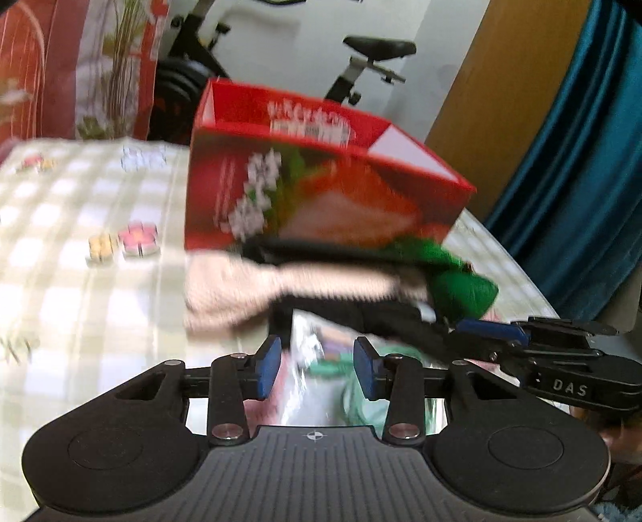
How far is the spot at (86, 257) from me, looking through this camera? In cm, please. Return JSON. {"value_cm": 22.1}
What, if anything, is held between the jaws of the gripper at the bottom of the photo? Nothing; the jaws are open
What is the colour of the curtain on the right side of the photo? Teal blue
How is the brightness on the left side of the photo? Very bright, partly overexposed
